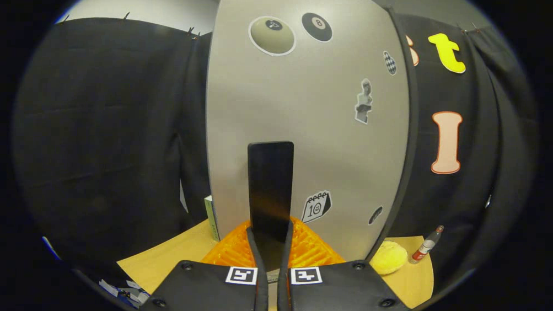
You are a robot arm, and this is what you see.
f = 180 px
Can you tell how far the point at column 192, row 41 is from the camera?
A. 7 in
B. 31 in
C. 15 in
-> B.
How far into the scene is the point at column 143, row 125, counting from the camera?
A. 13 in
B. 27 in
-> B.
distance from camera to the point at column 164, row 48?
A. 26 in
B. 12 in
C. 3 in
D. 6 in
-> A.
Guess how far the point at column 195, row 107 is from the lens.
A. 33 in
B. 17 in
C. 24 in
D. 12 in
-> A.
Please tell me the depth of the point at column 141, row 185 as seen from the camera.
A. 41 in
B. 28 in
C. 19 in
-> B.
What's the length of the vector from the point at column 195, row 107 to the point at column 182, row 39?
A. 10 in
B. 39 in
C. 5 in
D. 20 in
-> D.
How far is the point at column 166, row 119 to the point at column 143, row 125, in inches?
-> 5 in
